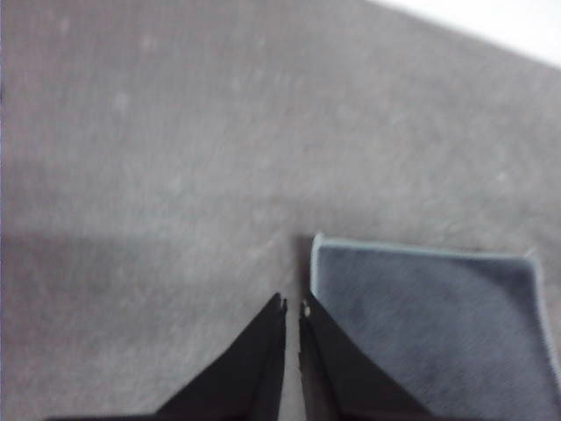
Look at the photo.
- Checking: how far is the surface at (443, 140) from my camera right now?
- 0.478 meters, roughly.
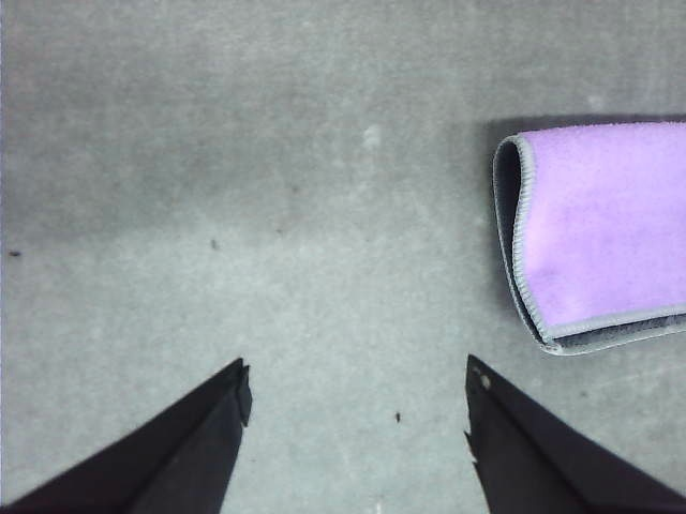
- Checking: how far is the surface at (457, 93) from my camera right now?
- 0.238 meters, roughly.
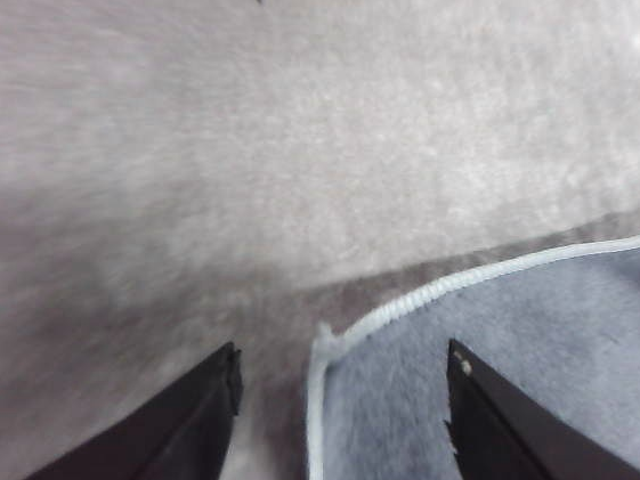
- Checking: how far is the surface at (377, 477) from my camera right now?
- 0.158 meters, roughly.
